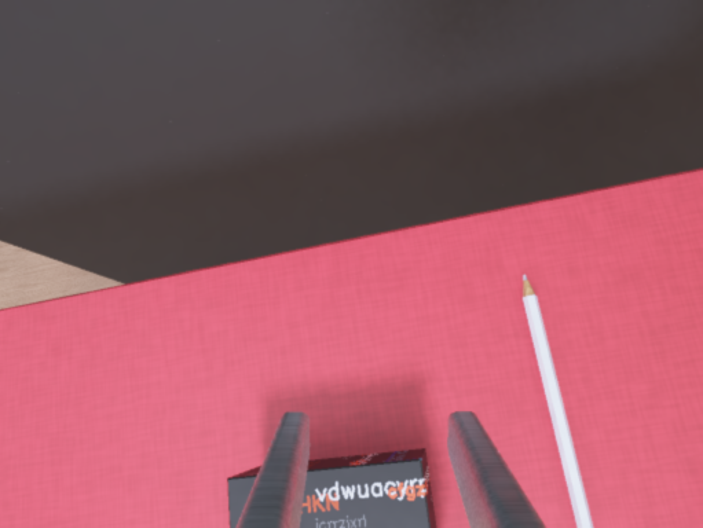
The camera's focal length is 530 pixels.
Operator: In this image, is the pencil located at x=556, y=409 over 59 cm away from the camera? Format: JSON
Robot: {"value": false}
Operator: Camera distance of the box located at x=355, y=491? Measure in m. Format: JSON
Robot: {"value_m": 0.238}
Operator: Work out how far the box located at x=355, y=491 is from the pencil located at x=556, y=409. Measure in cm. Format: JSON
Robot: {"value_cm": 11.3}
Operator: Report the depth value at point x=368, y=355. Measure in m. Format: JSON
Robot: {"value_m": 0.303}
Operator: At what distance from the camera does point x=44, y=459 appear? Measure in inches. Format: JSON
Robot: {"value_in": 12.7}
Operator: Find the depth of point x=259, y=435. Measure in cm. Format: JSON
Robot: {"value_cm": 30.3}
